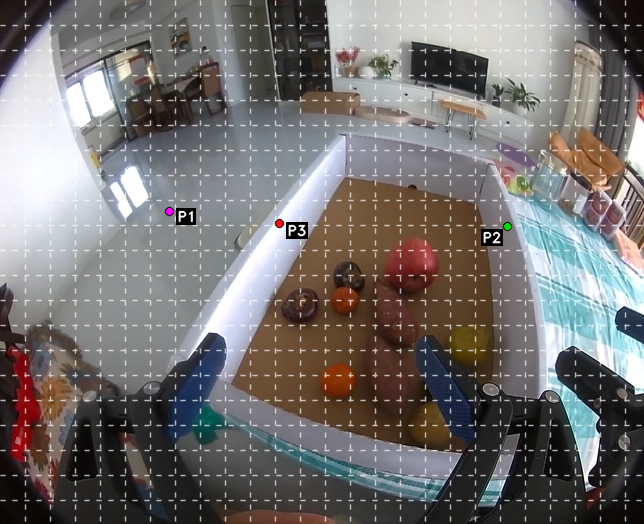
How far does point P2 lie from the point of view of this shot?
10.6 inches.
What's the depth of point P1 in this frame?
59.6 inches.
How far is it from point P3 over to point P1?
64.6 inches.
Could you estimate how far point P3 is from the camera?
10.9 inches.
